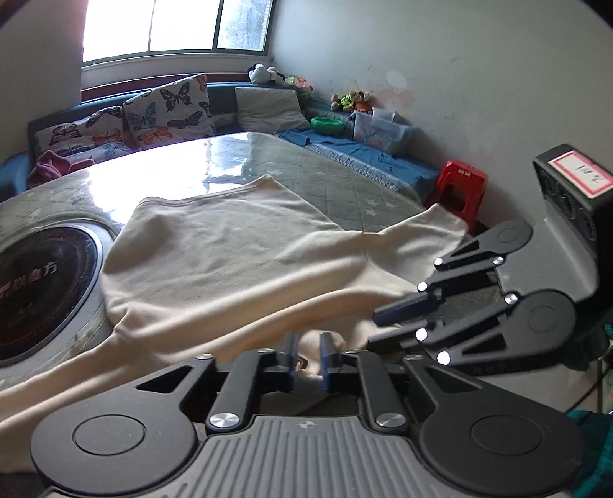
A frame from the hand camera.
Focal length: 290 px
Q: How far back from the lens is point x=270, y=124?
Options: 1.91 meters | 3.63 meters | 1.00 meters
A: 1.91 meters
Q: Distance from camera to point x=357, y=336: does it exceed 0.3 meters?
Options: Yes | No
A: No
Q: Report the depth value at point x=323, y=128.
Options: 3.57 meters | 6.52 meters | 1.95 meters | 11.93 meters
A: 1.95 meters
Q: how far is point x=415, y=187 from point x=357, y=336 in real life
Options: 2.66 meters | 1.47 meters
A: 1.47 meters
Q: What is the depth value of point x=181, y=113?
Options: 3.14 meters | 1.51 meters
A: 1.51 meters
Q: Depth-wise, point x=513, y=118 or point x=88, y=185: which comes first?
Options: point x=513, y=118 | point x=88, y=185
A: point x=88, y=185
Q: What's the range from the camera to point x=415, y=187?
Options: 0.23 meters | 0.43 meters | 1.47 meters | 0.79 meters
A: 1.47 meters
